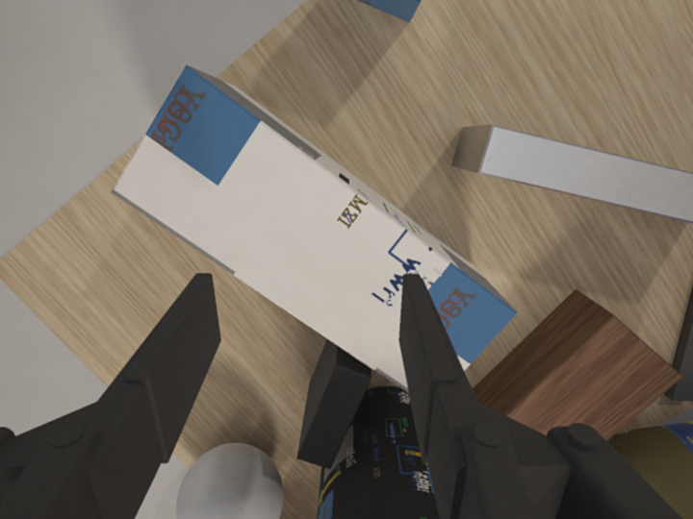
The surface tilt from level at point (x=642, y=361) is 0°.
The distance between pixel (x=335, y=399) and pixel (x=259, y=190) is 0.09 metres.
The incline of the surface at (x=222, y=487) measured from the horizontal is 54°.
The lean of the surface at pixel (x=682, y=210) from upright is 90°.
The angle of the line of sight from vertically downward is 16°.
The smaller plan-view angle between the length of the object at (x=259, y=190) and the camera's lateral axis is 37°.
